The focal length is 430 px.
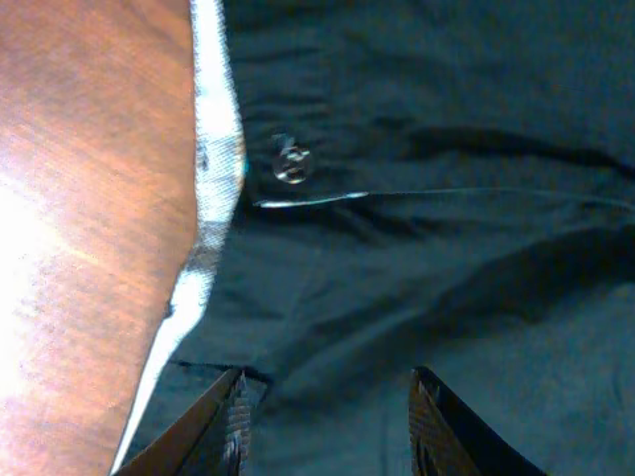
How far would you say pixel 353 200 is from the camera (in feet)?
0.655

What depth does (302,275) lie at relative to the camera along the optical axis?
205 millimetres

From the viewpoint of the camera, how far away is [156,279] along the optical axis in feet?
0.667

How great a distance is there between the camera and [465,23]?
183mm

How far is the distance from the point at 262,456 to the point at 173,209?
13.9cm

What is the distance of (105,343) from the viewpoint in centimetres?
21.0

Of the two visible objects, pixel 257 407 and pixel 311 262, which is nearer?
pixel 311 262

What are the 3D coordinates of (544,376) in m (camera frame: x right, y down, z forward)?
(0.123, 0.075, 0.227)

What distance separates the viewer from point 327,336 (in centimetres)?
21.6

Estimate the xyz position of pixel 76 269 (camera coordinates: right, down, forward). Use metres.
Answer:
(-0.111, 0.014, 0.200)

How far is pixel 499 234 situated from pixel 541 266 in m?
0.030

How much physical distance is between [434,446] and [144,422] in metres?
0.192

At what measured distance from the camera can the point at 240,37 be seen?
0.179m

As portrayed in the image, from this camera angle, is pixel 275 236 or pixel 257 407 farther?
pixel 257 407

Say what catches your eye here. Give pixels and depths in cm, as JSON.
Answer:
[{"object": "pale lining strip", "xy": [211, 185], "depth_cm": 19.4}, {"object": "small silvery fastening", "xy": [289, 161], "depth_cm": 19.2}]

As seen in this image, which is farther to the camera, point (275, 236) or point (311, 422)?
point (311, 422)

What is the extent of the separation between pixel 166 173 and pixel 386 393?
6.07 inches

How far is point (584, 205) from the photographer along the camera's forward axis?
0.673 feet
